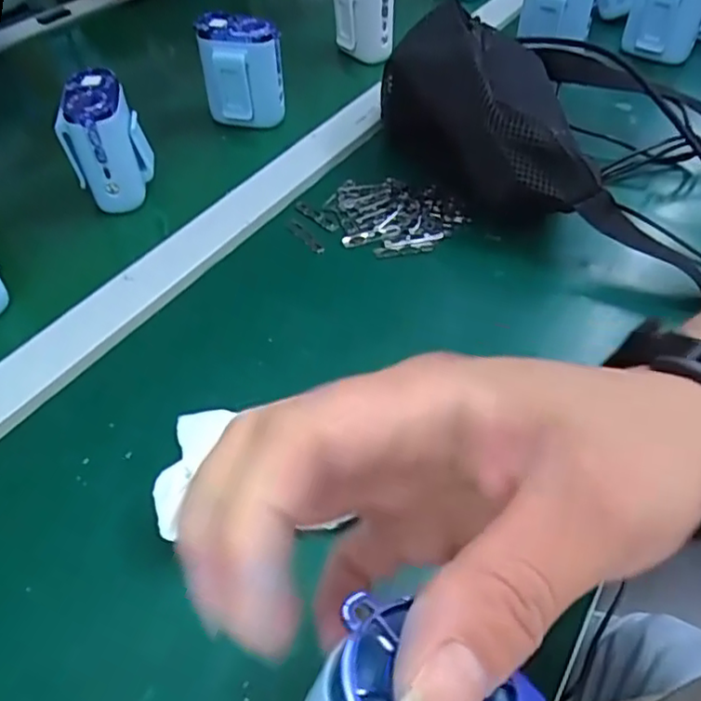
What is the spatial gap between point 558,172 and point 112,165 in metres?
0.311

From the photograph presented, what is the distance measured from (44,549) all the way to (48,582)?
1.7 cm

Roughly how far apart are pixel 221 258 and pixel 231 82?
0.617 feet

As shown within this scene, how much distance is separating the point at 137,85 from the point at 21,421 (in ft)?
2.144

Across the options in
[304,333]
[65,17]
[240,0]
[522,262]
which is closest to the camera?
[304,333]

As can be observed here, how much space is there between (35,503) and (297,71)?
21.86 inches

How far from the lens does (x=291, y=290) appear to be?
1.352 feet

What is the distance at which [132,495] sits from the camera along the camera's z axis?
30.5 centimetres

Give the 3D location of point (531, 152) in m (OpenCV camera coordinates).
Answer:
(0.119, -0.130, 0.403)

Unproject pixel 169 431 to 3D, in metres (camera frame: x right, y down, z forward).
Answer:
(-0.097, 0.044, 0.329)

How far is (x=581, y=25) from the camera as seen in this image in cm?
59.1

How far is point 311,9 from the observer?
3.156ft

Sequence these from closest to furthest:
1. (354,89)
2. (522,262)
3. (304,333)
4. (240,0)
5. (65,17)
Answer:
(304,333)
(522,262)
(354,89)
(65,17)
(240,0)

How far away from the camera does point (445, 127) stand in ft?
1.444

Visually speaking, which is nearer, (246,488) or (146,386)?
(246,488)

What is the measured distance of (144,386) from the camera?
35.7cm

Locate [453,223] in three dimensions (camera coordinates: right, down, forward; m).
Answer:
(0.076, -0.094, 0.454)

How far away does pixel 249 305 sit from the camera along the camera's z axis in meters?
0.403

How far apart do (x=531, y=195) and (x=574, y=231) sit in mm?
52

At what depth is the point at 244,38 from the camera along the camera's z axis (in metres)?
0.506

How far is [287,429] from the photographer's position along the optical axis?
13.1 centimetres

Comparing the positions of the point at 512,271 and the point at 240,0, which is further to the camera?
the point at 240,0
